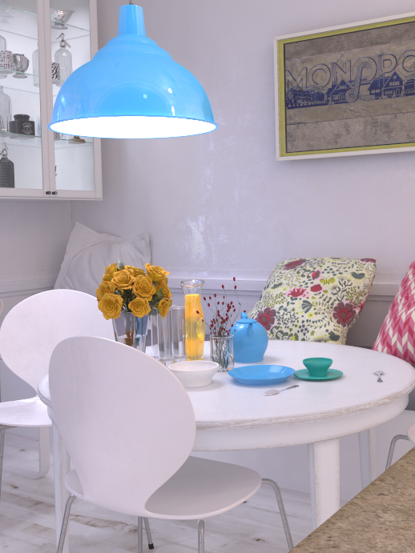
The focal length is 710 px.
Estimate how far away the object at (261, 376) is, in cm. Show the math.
Edges: (228, 373), (294, 373)
Actual span ≈ 19.1 cm
Span in pixels = 294 - 228 = 66 px
Distance from the camera = focal length × actual span / span in pixels = 710 × 19.1 / 66 = 205.5 cm
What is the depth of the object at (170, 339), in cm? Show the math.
Edges: (171, 306), (174, 362)
Actual span ≈ 18.3 cm
Span in pixels = √((174 - 171)² + (362 - 306)²) = 56 px
Distance from the camera = focal length × actual span / span in pixels = 710 × 18.3 / 56 = 232.0 cm
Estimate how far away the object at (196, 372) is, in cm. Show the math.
Edges: (169, 369), (219, 364)
Actual span ≈ 14.1 cm
Span in pixels = √((219 - 169)² + (369 - 364)²) = 50 px
Distance from the camera = focal length × actual span / span in pixels = 710 × 14.1 / 50 = 200.2 cm
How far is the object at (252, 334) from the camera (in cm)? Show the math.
Edges: (243, 311), (243, 362)
Actual span ≈ 17.2 cm
Span in pixels = 362 - 311 = 51 px
Distance from the camera = focal length × actual span / span in pixels = 710 × 17.2 / 51 = 239.5 cm
